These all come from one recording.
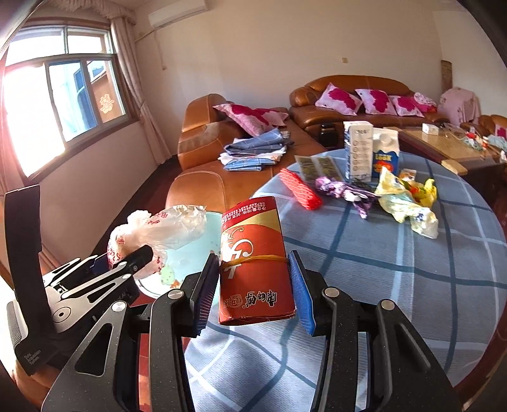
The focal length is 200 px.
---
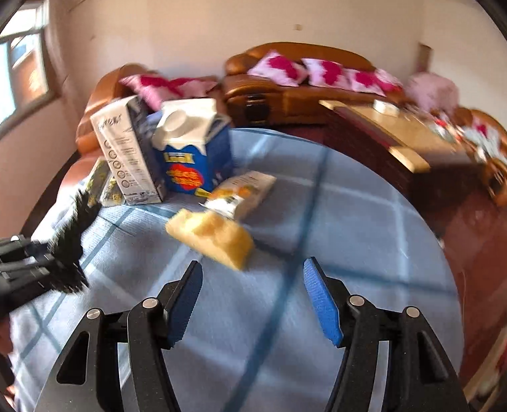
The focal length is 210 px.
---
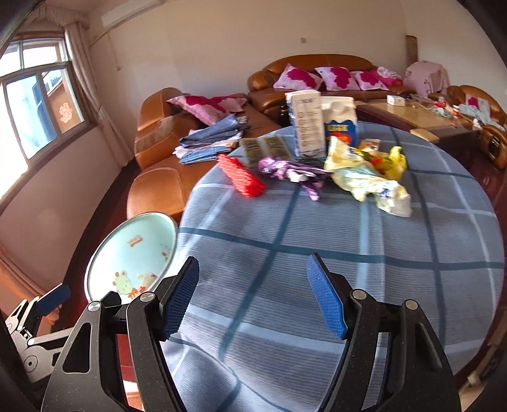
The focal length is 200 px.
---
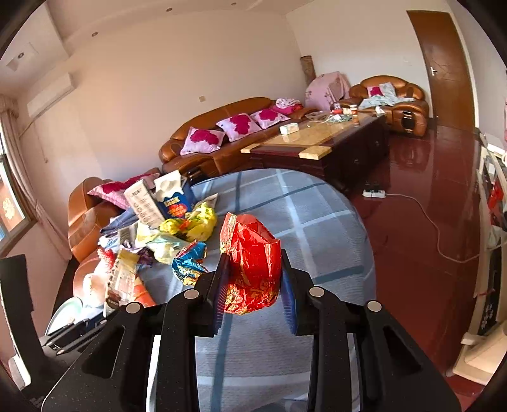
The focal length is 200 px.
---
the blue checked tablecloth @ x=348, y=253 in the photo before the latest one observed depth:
199 millimeters.
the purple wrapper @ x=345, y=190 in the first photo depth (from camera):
293 millimeters.
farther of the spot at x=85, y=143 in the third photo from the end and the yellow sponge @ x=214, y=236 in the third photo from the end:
The spot at x=85, y=143 in the third photo from the end.
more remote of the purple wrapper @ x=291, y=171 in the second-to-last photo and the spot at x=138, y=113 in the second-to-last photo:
The spot at x=138, y=113 in the second-to-last photo.
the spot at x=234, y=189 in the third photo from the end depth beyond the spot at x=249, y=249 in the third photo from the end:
39 millimeters.
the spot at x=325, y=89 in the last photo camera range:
2841 millimeters.
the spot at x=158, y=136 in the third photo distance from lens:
1139 millimeters.
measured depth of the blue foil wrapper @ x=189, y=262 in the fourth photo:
162 millimeters.
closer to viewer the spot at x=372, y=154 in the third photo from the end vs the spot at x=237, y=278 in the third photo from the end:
The spot at x=237, y=278 in the third photo from the end.
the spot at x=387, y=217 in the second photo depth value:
197 millimeters.
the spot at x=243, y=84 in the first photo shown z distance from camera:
2289 millimeters.
